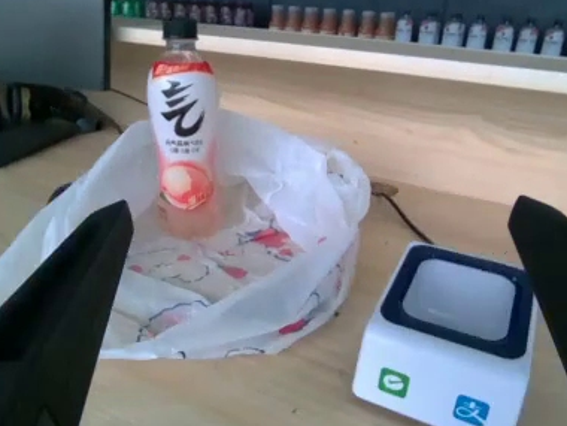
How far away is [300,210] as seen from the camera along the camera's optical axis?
1.673 ft

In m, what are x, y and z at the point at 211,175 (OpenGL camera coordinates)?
(-0.071, 0.036, -0.487)

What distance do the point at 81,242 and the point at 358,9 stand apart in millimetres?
2064

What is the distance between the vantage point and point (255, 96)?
714 millimetres

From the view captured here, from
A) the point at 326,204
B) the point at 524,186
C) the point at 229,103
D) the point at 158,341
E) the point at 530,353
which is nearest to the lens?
the point at 530,353

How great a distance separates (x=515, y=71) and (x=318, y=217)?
9.03 inches

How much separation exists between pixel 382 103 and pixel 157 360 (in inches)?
17.22

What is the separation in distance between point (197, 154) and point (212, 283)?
0.403 feet

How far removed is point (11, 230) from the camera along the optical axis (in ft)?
1.708

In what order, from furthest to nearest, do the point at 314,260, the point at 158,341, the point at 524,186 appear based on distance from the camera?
the point at 524,186
the point at 314,260
the point at 158,341

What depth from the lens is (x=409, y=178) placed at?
65.6 centimetres

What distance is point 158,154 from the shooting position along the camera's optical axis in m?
0.473

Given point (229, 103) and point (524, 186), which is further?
point (229, 103)

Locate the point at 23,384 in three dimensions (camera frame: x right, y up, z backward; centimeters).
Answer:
(-3.7, -2.4, -6.9)

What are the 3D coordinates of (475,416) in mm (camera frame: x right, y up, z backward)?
(112, -118, -278)

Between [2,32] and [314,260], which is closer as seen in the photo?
[314,260]

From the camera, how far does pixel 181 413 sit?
12.06 inches

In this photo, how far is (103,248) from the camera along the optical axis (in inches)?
3.93

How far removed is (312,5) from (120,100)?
4.662 feet

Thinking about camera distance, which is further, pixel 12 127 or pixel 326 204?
pixel 12 127

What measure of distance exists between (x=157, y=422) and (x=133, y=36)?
0.519 metres

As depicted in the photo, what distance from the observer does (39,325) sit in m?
0.081

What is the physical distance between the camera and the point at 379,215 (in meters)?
0.571
